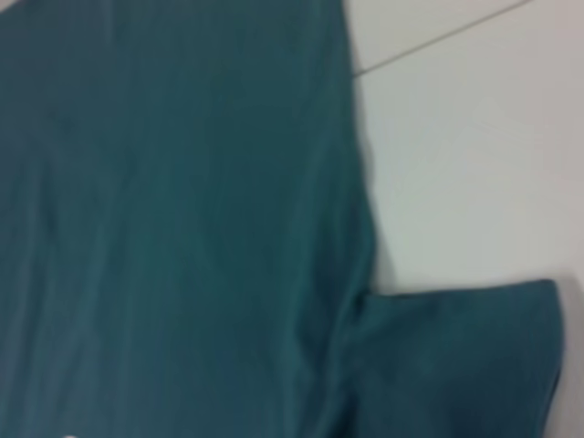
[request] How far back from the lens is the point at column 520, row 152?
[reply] It's roughly 9.9 in from the lens.
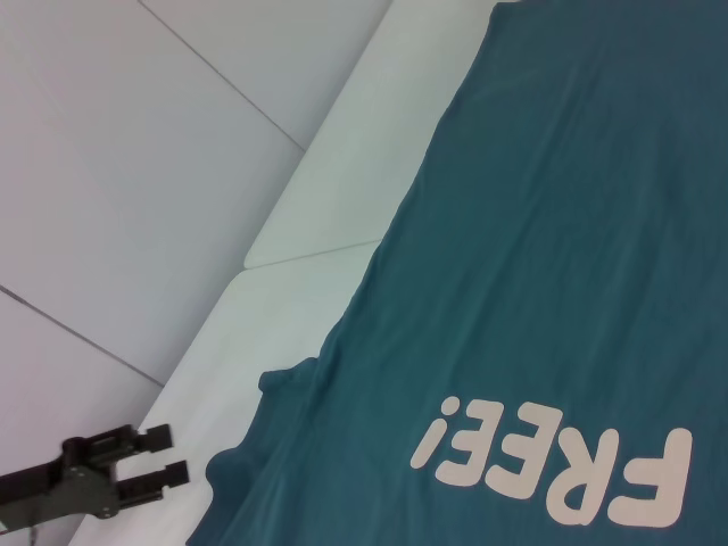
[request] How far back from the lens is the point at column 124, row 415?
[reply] It's roughly 34.9 in from the lens.
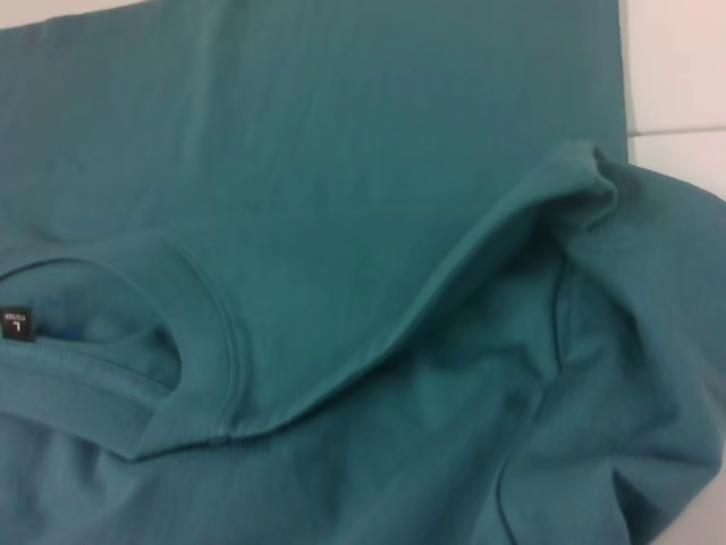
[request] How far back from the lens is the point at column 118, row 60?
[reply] It's roughly 17.2 in from the lens.
